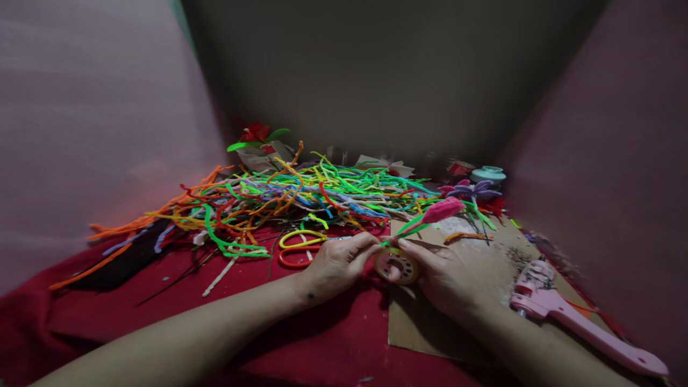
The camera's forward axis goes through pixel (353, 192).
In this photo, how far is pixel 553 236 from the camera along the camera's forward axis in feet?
0.97

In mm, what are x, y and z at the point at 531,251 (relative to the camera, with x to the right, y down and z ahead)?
(315, 138, 301)

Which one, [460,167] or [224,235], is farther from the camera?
[460,167]

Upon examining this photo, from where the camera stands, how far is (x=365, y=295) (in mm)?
235

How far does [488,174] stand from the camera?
0.40 meters

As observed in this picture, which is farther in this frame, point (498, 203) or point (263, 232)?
point (498, 203)

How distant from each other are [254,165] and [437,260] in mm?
553

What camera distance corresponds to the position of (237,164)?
0.53m

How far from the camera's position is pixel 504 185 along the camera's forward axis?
407 millimetres

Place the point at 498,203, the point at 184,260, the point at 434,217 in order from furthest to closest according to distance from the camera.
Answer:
1. the point at 498,203
2. the point at 184,260
3. the point at 434,217

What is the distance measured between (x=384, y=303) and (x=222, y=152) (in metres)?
0.59

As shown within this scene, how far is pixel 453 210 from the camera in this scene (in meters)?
0.20

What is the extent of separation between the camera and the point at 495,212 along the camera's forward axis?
1.280ft

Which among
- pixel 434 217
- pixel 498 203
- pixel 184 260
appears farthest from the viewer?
pixel 498 203

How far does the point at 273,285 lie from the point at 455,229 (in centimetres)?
33.7

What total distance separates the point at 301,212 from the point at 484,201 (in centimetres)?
43.0

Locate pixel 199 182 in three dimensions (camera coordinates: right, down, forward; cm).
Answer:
(-39.7, -3.7, 44.0)

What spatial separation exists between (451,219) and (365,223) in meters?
0.19

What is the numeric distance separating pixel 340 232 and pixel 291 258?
10.3 centimetres

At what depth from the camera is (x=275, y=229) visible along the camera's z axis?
0.34 meters

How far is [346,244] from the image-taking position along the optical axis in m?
0.20

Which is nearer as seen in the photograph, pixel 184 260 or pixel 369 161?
pixel 184 260

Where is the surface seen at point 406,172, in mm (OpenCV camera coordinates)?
(164, -85, 527)
